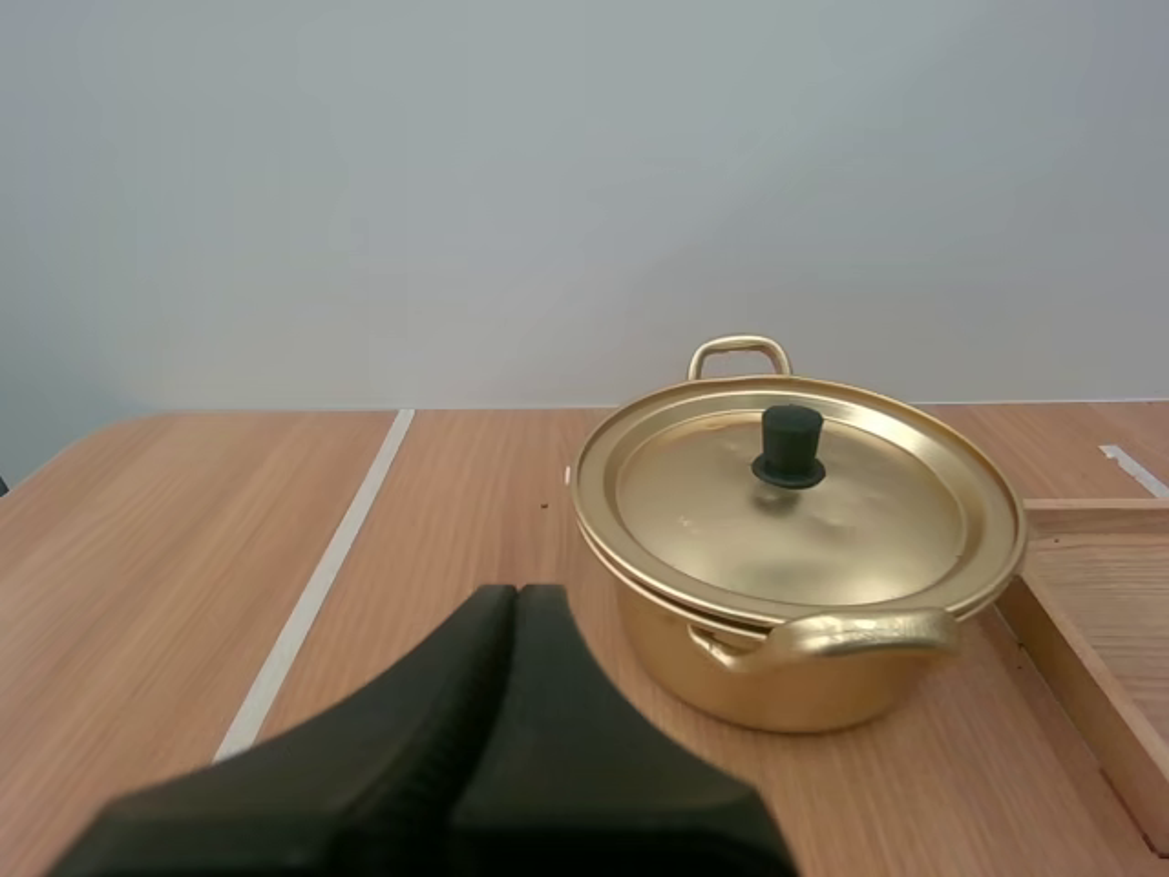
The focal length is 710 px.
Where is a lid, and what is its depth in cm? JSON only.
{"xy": [764, 501], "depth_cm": 26.2}
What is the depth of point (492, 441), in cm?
45.9
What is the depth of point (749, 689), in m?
0.240
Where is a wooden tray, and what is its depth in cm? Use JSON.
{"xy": [1085, 611], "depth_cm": 30.2}
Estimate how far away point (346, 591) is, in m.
0.338
